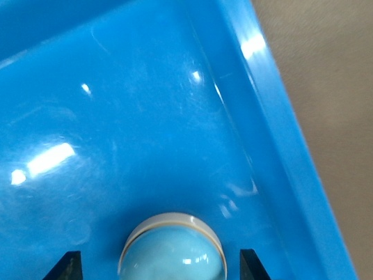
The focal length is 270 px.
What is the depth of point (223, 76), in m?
0.146
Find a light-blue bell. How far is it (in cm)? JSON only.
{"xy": [172, 267], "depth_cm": 13.3}
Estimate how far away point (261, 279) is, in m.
0.117
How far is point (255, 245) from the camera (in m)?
0.168
